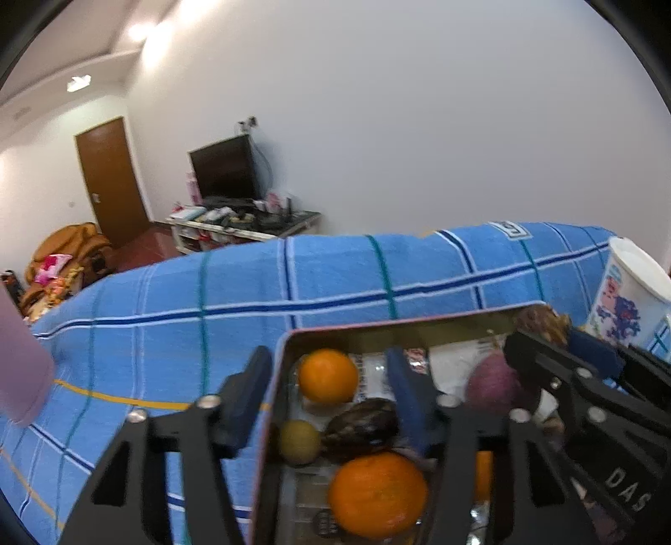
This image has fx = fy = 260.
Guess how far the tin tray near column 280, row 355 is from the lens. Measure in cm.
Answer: 14.4 cm
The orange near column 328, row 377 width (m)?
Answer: 0.039 m
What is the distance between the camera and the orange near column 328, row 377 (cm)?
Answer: 14.2 cm
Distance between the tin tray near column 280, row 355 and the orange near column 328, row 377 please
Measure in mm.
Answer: 31 mm
